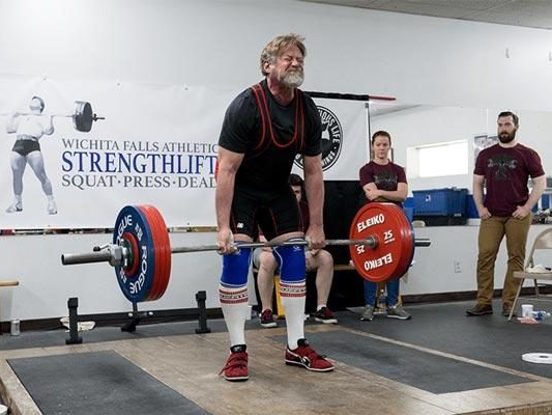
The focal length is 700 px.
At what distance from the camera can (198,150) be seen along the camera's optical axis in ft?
16.9

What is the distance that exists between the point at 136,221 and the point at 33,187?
2.19 m

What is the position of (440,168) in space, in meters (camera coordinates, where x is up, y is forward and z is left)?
(0.34, 6.17, -1.46)

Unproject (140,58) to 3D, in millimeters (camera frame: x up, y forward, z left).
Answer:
(1082, 5052, 988)

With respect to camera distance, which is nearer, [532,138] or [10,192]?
[10,192]

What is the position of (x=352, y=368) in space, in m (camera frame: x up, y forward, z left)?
(-0.70, 3.03, -0.33)

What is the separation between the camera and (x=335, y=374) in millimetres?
2921

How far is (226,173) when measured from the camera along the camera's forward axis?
281cm

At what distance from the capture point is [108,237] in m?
4.89

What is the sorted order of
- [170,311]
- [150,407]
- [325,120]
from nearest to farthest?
[150,407]
[170,311]
[325,120]

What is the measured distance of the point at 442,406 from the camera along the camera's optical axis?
2415 mm

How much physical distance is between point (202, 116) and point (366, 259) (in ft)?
7.60

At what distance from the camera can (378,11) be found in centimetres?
586

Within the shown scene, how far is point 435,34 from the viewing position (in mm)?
6090

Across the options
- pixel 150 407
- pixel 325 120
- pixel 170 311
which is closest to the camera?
pixel 150 407

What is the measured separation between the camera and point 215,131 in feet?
17.1

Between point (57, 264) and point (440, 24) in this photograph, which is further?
point (440, 24)

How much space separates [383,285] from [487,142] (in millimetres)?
1950

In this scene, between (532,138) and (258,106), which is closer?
(258,106)

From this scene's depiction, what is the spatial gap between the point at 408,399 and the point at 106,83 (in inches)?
131

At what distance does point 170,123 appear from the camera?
5.10 m

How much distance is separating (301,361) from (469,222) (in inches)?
145

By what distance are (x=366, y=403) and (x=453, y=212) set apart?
404 cm
